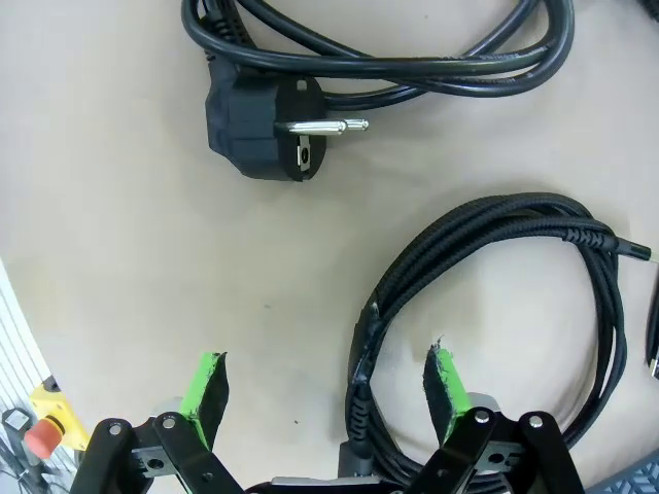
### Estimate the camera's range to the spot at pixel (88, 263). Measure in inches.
About 6.2 inches

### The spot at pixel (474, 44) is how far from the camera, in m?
About 0.126 metres

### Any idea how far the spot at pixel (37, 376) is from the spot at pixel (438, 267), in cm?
About 50.4 centimetres

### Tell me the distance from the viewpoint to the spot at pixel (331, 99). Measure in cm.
About 13.2 centimetres

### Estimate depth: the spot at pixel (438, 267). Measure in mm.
About 137 millimetres

